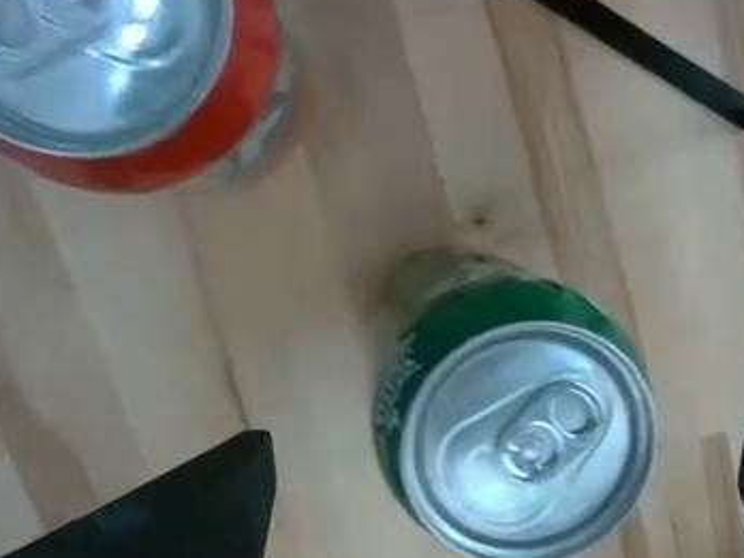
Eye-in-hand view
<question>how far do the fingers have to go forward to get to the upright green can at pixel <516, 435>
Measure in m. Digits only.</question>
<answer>0.032</answer>
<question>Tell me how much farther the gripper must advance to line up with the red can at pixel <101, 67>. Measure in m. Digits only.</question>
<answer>0.034</answer>
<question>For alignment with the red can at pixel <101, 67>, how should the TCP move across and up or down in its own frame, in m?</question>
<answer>left: 0.073; up: 0.059</answer>
